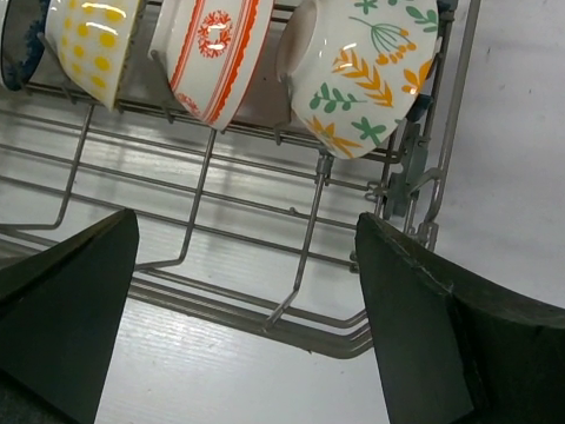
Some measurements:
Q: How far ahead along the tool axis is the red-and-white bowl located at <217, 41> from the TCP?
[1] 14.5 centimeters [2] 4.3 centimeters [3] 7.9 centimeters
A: 1
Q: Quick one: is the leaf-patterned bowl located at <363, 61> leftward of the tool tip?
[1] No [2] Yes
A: 1
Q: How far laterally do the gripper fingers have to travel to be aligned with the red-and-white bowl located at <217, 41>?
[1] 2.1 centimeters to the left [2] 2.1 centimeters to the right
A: 1
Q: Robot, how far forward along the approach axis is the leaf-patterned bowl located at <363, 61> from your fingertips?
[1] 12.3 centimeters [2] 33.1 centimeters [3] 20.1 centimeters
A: 1
